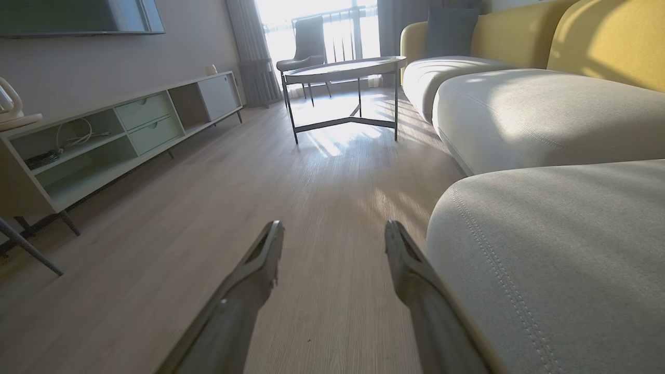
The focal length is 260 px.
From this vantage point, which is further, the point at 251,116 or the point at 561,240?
the point at 251,116

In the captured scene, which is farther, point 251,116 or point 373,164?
point 251,116

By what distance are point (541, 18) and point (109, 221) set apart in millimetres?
2649

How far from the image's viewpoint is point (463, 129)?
3.413ft

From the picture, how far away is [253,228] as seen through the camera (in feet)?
3.427

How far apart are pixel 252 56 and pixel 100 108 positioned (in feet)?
9.148

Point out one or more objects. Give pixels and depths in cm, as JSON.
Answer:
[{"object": "chair", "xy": [307, 49], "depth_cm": 349.3}, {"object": "low TV cabinet", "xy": [119, 135], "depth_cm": 144.3}]

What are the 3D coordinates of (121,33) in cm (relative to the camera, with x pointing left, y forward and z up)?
(166.2, 196.7, 121.3)

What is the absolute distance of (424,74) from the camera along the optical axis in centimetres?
190.7

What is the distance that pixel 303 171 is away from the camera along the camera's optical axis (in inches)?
57.77

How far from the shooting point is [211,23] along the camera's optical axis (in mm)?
3180

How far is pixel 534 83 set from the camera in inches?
35.03

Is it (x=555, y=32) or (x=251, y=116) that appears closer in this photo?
(x=555, y=32)

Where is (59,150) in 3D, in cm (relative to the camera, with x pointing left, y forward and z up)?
(140.7, 127.5, 18.6)

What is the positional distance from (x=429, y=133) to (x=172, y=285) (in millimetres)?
1591

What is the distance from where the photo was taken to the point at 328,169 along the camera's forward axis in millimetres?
1437

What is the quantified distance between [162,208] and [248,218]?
563 millimetres

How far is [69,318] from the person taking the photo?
76.2 centimetres
